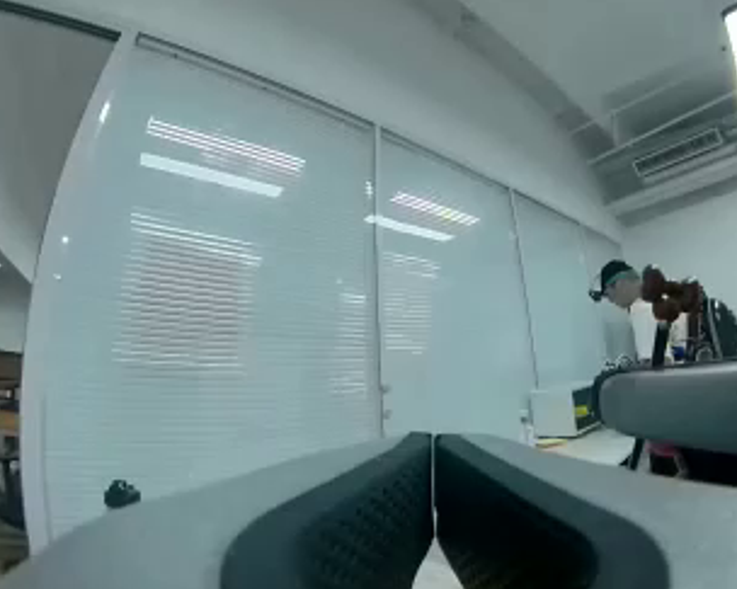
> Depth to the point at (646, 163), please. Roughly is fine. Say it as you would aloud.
two hundred eighty-three centimetres
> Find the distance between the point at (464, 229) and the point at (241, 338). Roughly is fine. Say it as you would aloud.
one hundred twenty-three centimetres
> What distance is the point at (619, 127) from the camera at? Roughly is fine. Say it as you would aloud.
two hundred sixty-nine centimetres
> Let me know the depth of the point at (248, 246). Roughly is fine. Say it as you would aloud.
one hundred twenty-one centimetres
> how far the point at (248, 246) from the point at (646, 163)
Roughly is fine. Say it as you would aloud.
three hundred sixty-nine centimetres
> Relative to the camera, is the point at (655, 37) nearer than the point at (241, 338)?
no
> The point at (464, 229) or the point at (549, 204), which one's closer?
the point at (464, 229)
